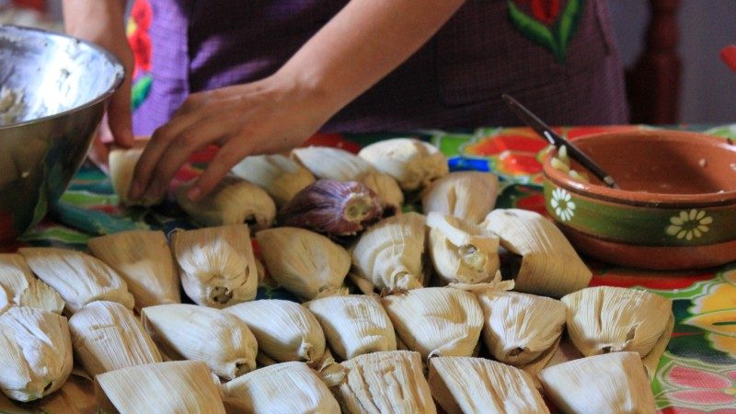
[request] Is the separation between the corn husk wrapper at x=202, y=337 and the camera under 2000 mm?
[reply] yes
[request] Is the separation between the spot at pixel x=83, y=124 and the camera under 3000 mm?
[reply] yes
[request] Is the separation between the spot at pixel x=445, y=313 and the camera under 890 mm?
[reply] no
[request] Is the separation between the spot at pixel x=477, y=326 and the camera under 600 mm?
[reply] no
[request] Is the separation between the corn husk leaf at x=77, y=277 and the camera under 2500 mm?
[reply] yes
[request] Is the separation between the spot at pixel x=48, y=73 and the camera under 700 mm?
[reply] no
